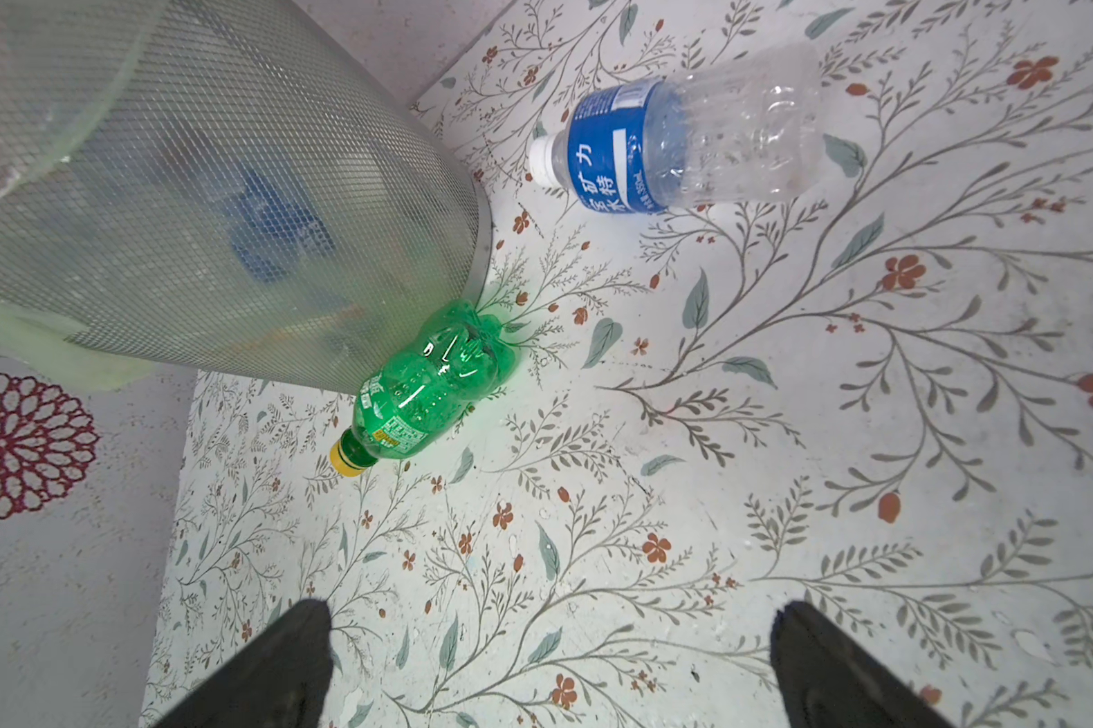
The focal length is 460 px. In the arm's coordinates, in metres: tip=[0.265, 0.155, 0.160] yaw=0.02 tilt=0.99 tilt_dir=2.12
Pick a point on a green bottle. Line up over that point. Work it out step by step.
Green bottle: at (428, 384)
Spot straight below the gripper: (763, 588)
Gap right in the picture ≈ -0.171 m
Gap up in the picture ≈ 0.104 m
Picture right, in the arm's axes = (cos(yaw), sin(yaw)) = (cos(0.02), sin(0.02)) = (1.000, 0.020)
Picture up, in the arm's axes = (-sin(yaw), cos(yaw)) = (-0.020, 1.000)
Move = gap right × picture right + gap up × picture up = -0.171 × (1.000, 0.020) + 0.104 × (-0.020, 1.000) = (-0.173, 0.101) m
Target = tip + move = (0.265, 0.155) + (-0.173, 0.101) = (0.092, 0.256) m
Length of the move = √((-0.173)² + 0.101²) = 0.200 m
Lined up before the move (within 0.02 m)? 0.200 ≥ 0.02, so no
